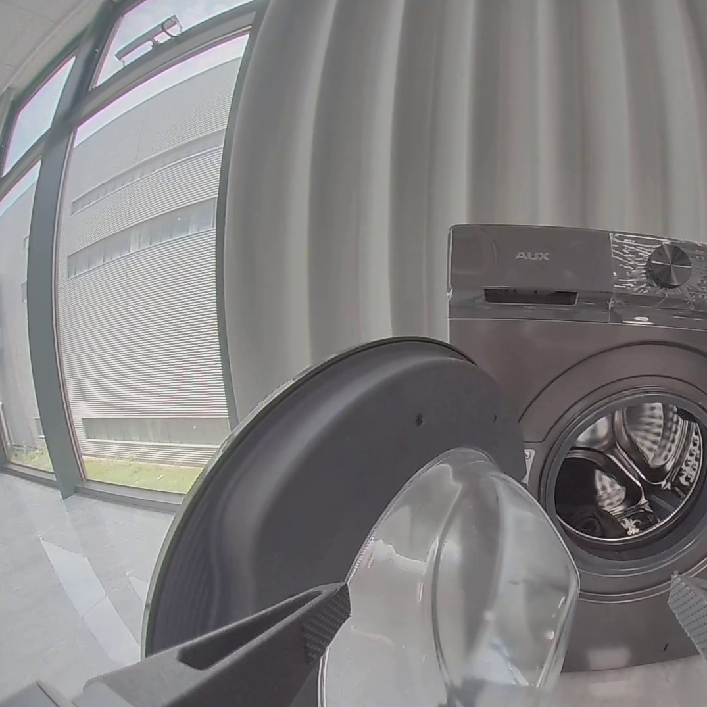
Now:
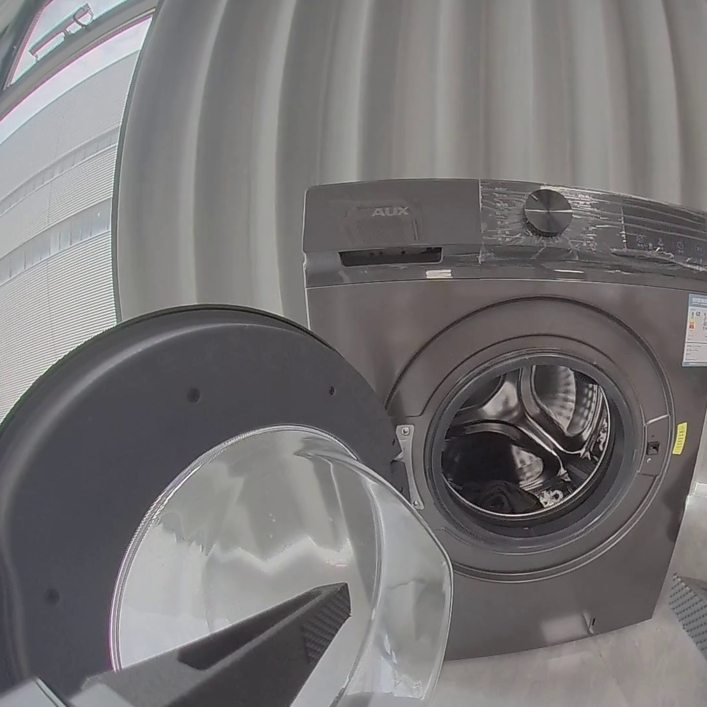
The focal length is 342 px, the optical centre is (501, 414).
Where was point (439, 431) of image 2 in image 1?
[557, 457]
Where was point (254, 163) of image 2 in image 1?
[368, 189]
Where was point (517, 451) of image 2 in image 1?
[600, 477]
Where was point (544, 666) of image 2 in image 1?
[613, 686]
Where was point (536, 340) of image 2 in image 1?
[651, 380]
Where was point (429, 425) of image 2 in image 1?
[549, 451]
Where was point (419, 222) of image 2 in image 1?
[558, 268]
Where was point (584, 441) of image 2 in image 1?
[666, 473]
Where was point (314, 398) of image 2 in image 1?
[485, 424]
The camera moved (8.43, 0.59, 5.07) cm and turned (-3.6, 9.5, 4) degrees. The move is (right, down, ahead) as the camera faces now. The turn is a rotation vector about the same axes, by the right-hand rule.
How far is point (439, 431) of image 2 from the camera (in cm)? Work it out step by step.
Same point in image 1: (557, 457)
Lens distortion: small
With the camera's turn undone = (557, 457) rotated by (3.6, -9.5, -4) degrees = (502, 433)
Shift in x = 502 - 439 = 63 px
Pixels from centre = 502 - 501 = 1 px
Depth = (focal length * move right - pixels from centre * move ahead) / shift = (342 * 8.43 - 1 * 5.07) / 63 = (2883.06 - 5.07) / 63 = 2877.99 / 63 = 45.7 cm
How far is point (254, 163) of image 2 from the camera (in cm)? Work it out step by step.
Same point in image 1: (368, 189)
Lens distortion: too large to triangulate
Depth: about 55.2 cm
